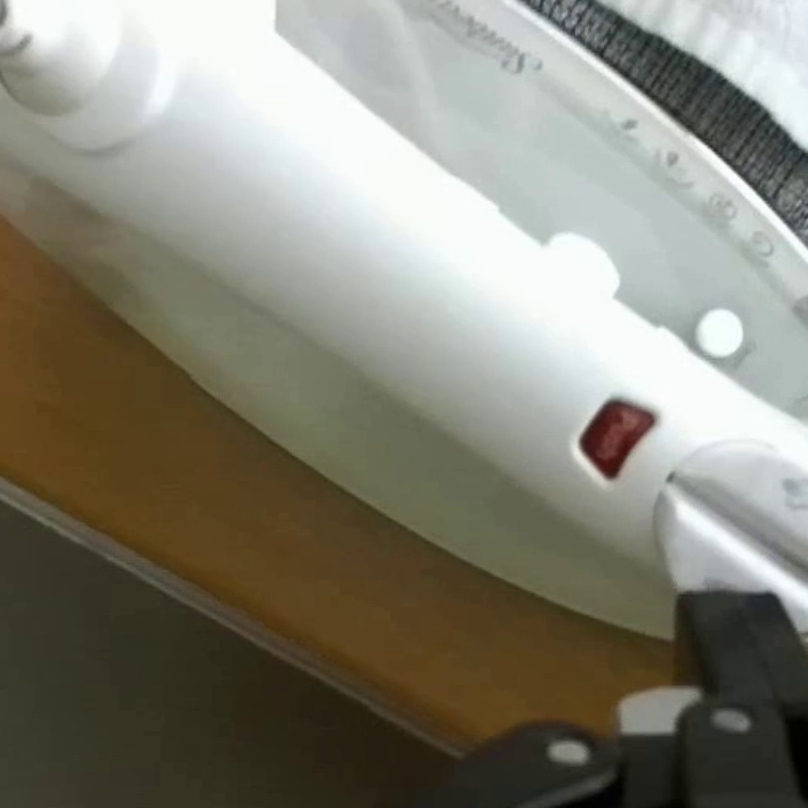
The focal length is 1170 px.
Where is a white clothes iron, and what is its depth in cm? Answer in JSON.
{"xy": [408, 227], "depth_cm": 16.7}
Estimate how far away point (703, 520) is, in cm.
17.0
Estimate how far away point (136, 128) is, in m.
0.162
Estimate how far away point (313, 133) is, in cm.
16.6
